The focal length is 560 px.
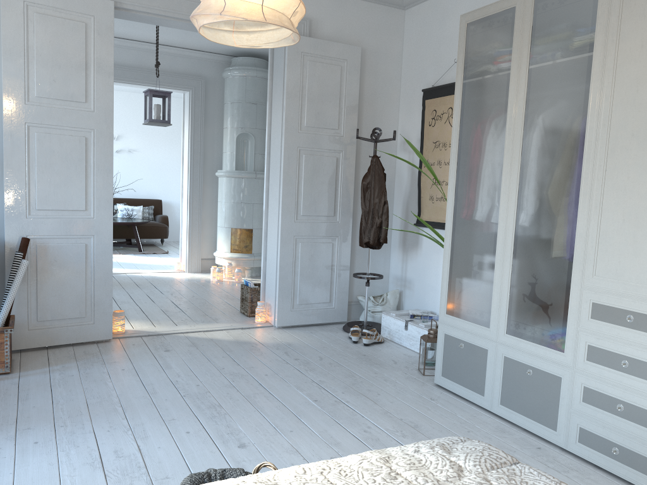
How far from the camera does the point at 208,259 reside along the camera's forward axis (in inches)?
294

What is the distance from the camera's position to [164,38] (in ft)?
21.2

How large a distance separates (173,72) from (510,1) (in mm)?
5084

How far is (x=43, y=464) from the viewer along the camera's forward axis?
226 centimetres

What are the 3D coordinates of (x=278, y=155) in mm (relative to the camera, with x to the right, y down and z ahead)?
(-362, -794, 4550)

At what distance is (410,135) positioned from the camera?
4.85 meters

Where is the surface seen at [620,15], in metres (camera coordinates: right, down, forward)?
(1.23, -0.99, 2.33)

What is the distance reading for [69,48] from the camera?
363cm

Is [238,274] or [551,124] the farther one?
[238,274]

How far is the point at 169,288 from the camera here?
241 inches

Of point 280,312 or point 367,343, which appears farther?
point 280,312

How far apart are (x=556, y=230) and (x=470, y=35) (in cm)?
279

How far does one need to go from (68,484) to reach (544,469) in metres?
1.93

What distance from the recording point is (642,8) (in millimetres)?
2248

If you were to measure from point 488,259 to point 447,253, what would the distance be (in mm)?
2185

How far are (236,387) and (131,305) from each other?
7.84 ft

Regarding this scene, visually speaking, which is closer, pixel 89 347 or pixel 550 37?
pixel 89 347

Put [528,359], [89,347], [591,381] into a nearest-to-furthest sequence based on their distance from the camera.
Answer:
[591,381] < [528,359] < [89,347]

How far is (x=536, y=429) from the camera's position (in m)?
2.73

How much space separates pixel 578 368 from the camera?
252 centimetres

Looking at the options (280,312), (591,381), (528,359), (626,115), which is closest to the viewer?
(626,115)

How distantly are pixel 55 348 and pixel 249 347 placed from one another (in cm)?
130

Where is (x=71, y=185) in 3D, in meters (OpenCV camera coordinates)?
(-1.68, -0.45, 3.74)
